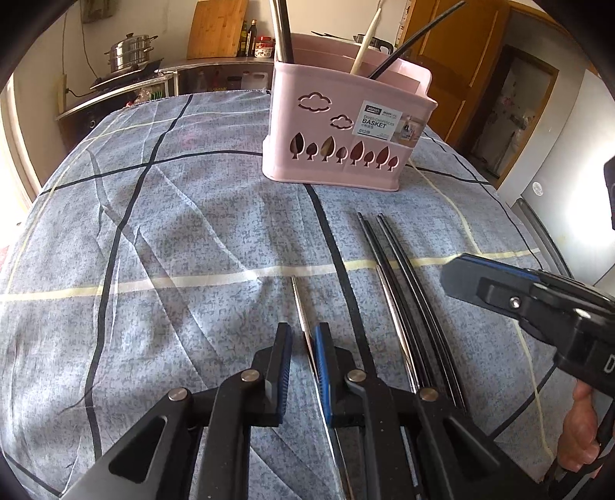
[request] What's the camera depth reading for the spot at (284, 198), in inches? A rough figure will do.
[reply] 8
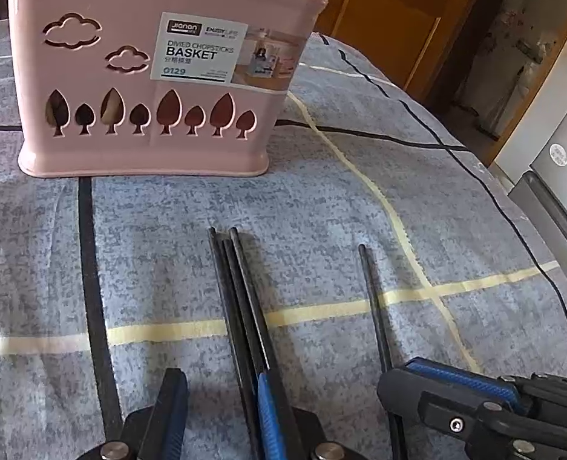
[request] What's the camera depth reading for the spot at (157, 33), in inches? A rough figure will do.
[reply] 6
